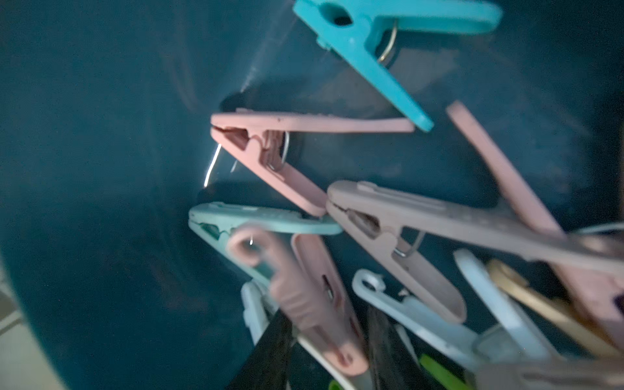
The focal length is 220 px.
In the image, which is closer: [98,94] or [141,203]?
[98,94]

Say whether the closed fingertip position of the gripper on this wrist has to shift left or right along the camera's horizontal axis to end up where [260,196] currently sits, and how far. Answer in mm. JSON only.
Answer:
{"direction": "left", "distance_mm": 29}

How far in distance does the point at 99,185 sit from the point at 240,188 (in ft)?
0.147

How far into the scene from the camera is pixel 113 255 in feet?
0.257

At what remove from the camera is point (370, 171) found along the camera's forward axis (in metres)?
0.079

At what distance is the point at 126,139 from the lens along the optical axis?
71 millimetres

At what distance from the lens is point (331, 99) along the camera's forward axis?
77mm

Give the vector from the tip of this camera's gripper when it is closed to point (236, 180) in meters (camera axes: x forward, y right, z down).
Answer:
(0.003, -0.040, -0.055)

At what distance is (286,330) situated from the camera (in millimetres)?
77

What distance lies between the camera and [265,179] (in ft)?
0.254

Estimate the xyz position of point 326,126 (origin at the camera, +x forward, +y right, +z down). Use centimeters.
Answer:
(6.8, 0.1, -1.9)

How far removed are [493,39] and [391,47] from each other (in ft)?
0.089

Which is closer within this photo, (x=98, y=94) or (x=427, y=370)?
(x=98, y=94)

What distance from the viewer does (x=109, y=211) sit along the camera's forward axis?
7.5 centimetres

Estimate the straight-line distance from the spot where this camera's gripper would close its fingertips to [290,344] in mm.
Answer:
20

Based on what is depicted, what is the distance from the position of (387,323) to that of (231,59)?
105 millimetres

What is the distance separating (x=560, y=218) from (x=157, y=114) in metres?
0.130

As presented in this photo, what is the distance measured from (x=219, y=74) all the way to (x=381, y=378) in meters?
0.112

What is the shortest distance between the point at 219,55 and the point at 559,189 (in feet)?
0.367

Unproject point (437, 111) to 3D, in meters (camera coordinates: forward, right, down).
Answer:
(0.068, 0.035, -0.023)

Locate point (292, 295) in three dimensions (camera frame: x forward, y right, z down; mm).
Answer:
(73, -11, 33)

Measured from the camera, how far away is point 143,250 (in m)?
0.086

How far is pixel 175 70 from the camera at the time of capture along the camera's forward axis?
2.75 inches
